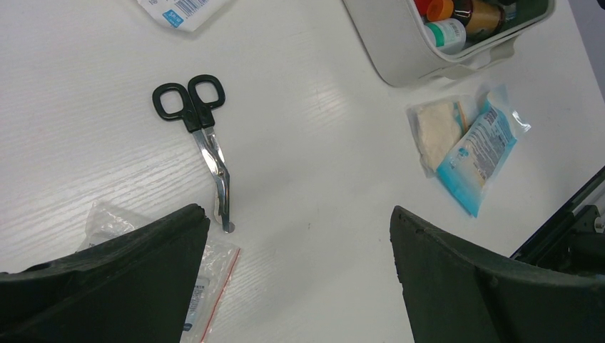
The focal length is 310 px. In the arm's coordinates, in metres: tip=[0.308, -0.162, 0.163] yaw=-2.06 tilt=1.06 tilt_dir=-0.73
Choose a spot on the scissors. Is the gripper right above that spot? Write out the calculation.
Scissors: at (194, 114)
Spot straight below the gripper: (238, 211)
Error right in the picture ≈ -0.043 m
Error up in the picture ≈ 0.086 m
Picture right, in the arm's axes = (cos(yaw), sin(yaw)) = (cos(-2.06), sin(-2.06)) = (-0.470, -0.883)
Picture up, in the arm's axes = (-sin(yaw), cos(yaw)) = (0.883, -0.470)
Move = error right × picture right + error up × picture up = -0.043 × (-0.470, -0.883) + 0.086 × (0.883, -0.470) = (0.096, -0.002) m
Goal = tip + move = (0.308, -0.162) + (0.096, -0.002) = (0.404, -0.164) m
Length of the move = √(0.096² + (-0.002)²) = 0.096 m
Lined up (within 0.02 m)? 0.096 ≥ 0.02, so no
